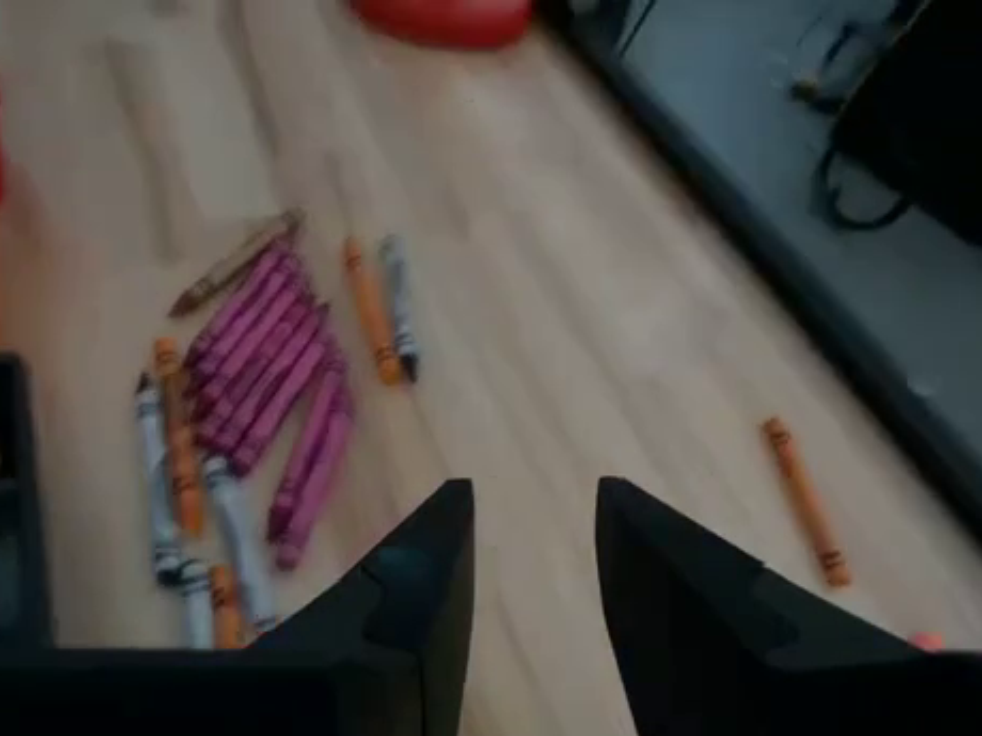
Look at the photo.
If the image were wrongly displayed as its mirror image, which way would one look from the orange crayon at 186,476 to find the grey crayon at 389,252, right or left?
Left.
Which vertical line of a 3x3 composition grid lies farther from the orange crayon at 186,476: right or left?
Right.
